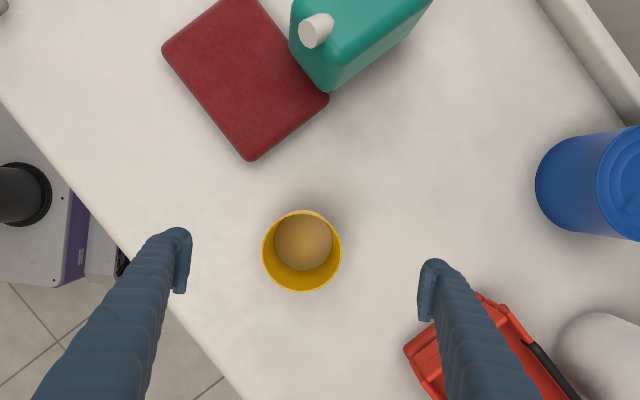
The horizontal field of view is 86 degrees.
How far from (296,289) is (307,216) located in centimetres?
11.6

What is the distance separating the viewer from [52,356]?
1.312 metres

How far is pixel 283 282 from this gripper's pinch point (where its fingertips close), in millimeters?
137

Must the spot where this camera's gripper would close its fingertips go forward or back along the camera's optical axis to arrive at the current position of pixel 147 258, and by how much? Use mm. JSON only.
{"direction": "back", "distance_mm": 93}

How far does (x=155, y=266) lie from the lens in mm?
190

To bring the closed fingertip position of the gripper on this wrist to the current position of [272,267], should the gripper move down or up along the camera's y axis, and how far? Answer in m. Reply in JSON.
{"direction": "down", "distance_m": 0.025}

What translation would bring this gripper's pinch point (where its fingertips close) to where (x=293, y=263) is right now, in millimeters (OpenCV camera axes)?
(-26, 31, 200)

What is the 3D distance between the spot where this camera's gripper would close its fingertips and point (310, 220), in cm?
20.0

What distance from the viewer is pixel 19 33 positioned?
47.8 cm

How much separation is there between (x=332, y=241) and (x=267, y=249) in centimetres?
10.2

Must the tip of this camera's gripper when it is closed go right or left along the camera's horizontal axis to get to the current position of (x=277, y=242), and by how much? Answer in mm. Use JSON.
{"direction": "left", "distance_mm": 49}

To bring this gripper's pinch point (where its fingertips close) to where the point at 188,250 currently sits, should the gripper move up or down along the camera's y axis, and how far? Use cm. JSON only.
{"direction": "up", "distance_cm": 2.3}

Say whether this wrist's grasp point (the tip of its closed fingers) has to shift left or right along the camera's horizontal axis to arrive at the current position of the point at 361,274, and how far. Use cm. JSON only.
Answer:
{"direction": "right", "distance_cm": 7.2}

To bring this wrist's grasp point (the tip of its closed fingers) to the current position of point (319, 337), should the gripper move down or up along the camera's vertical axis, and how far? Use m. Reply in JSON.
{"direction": "down", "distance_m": 0.141}

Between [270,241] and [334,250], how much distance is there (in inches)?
3.44

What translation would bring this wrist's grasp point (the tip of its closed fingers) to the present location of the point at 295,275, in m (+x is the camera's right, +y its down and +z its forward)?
(-0.022, 0.043, 0.173)

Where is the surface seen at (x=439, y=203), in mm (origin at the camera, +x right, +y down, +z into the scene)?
(174, 5, 503)

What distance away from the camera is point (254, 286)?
0.500 m

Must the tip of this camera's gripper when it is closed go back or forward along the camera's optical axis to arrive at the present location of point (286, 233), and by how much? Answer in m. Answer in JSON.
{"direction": "forward", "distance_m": 0.198}

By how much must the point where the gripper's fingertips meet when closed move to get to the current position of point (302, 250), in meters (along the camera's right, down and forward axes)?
(-0.013, 0.012, 0.199)
